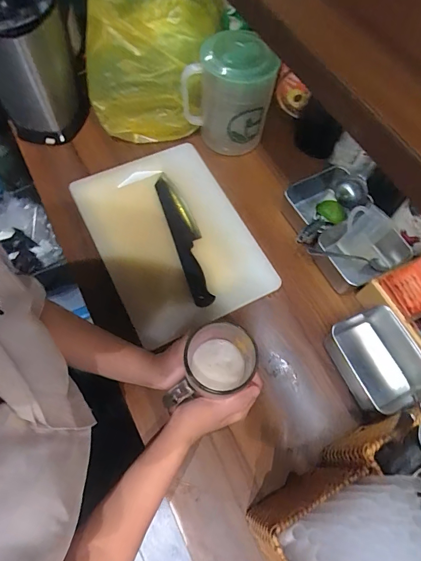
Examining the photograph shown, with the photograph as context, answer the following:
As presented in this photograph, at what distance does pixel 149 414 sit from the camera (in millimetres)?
514

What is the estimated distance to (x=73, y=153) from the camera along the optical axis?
70.3 centimetres

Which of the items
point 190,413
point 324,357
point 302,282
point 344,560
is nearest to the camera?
point 344,560

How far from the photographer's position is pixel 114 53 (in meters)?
0.627

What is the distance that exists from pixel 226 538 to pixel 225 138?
2.110 feet

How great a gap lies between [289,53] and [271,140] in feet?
1.442

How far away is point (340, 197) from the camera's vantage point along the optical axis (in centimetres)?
63.2

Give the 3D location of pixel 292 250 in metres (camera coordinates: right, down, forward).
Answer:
(0.147, -0.053, 0.639)

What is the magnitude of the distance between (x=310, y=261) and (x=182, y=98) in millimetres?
389

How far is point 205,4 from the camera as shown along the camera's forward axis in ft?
2.301

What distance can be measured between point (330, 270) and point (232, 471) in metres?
0.340

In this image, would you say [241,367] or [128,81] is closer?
[241,367]

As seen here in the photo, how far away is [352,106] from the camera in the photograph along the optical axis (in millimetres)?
333

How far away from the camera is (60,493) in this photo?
0.918ft

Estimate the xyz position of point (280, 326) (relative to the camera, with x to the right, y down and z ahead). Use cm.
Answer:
(11.4, 7.5, 58.4)

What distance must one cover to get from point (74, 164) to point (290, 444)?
2.003 ft

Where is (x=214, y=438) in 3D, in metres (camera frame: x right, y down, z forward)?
(0.005, 0.217, 0.499)

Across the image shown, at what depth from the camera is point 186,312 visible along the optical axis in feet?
1.860

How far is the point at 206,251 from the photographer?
600 mm

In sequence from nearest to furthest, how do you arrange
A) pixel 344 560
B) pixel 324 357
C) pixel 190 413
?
pixel 344 560 < pixel 190 413 < pixel 324 357

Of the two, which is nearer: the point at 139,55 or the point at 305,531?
the point at 305,531

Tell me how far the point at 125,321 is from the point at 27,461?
1.049 ft
